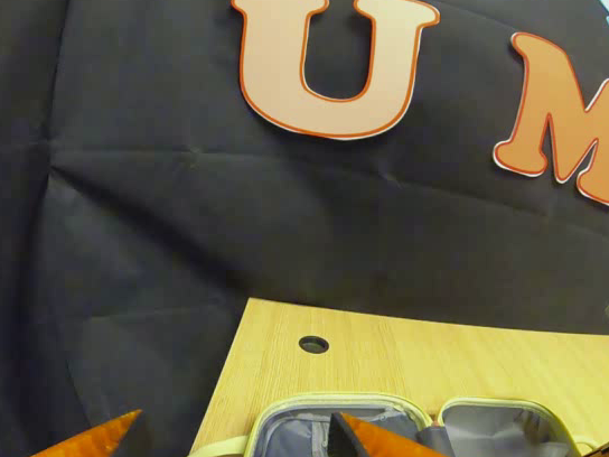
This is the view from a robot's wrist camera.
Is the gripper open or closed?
Open
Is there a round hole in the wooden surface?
Yes
Tell me if the spot seen at x=311, y=403 is farther away than the point at x=275, y=22.
No.
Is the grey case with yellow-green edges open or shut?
Open
Give the 3D distance separating the point at x=240, y=52 and the spot seen at x=311, y=403. Give it in centimeters.
63.5
Give me the direct distance from the point at x=64, y=217 to the point at x=298, y=434. Give it in centimeters.
61.0
